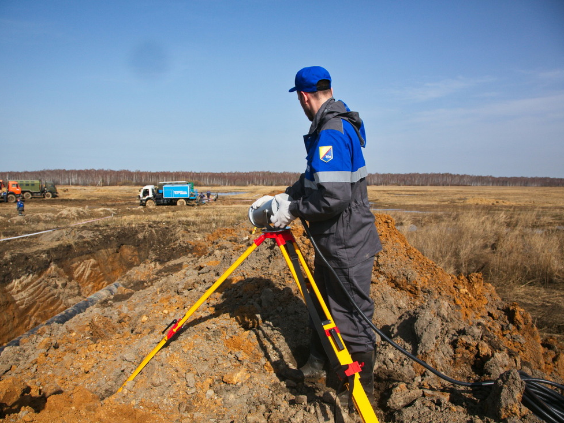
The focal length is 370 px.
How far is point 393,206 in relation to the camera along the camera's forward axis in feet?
87.7

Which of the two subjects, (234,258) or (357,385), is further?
(234,258)

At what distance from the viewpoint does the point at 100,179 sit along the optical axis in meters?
77.3

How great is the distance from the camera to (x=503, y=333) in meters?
3.81

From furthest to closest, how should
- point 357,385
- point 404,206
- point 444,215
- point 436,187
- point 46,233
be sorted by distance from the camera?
point 436,187
point 404,206
point 444,215
point 46,233
point 357,385

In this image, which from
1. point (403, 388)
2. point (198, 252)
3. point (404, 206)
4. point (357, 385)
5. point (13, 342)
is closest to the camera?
point (357, 385)

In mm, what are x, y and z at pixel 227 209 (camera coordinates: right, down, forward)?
(-3494, -110, 23445)

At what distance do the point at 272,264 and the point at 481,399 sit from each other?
122 inches

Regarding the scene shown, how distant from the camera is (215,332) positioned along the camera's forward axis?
11.4ft

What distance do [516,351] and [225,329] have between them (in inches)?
109

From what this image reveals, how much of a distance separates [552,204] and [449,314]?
29.8 metres

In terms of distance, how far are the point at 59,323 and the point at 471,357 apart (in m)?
5.03

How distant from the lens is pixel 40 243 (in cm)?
1039

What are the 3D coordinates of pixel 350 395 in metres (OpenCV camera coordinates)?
(0.41, 1.10, 2.21)

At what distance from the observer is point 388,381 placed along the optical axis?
9.86 ft

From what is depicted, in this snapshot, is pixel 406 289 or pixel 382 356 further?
pixel 406 289

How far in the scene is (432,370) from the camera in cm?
264

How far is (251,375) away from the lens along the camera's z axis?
2980mm

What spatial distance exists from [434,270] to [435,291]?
1.61 ft

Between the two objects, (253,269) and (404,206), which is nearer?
(253,269)

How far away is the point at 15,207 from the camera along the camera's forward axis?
26081mm

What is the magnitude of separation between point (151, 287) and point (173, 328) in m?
2.92

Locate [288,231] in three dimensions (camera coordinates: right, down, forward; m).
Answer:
(0.05, 0.15, 2.71)
